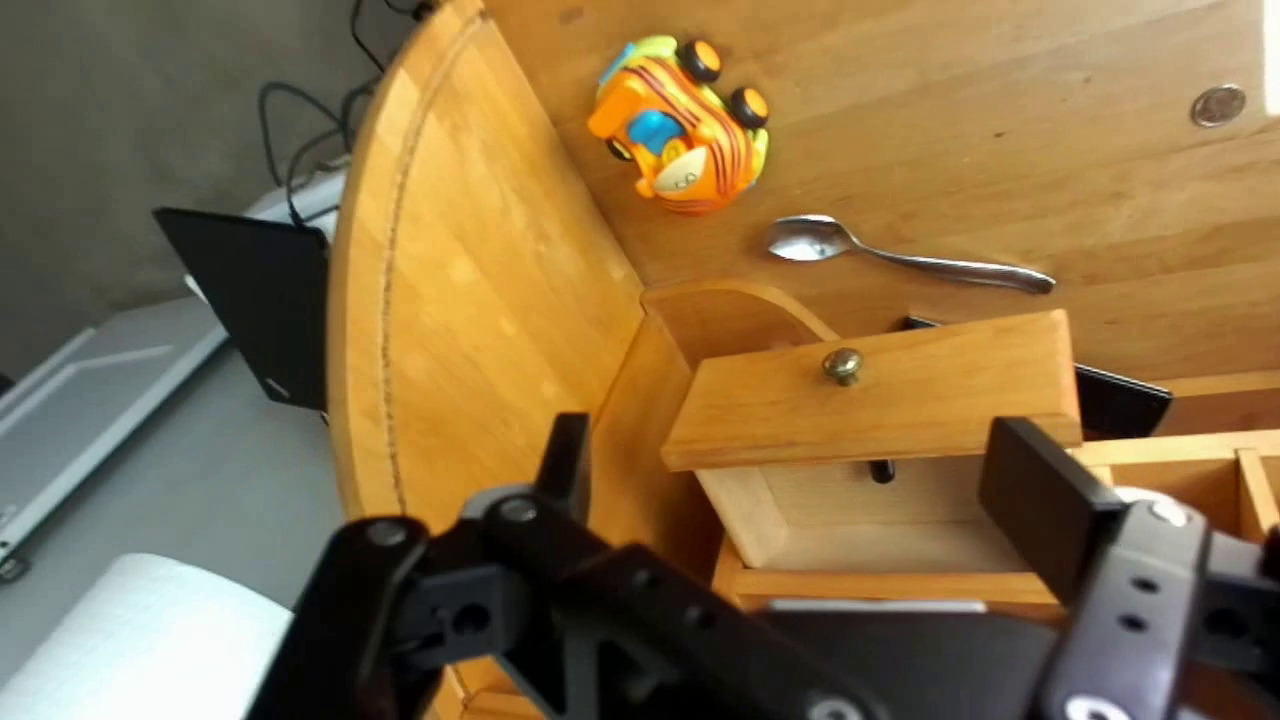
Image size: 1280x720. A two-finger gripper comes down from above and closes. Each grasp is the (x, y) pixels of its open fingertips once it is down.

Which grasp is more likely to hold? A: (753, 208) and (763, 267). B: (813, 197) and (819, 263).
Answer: B

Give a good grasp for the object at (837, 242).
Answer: [[784, 199], [829, 261]]

